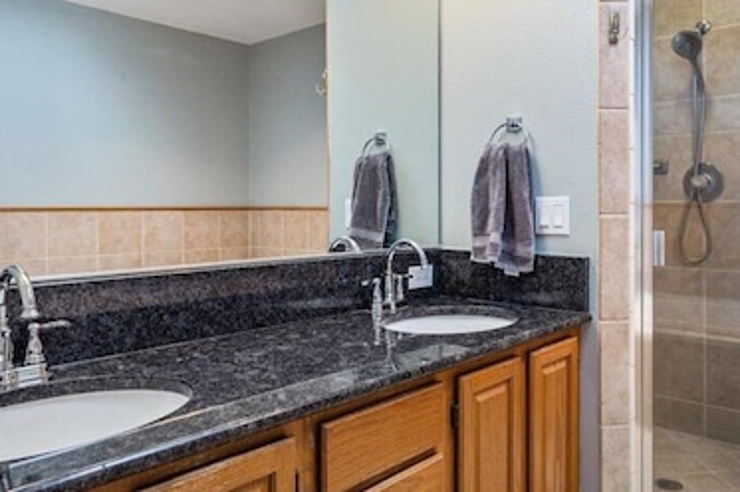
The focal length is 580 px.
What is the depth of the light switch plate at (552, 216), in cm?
188.7
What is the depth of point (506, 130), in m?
1.975
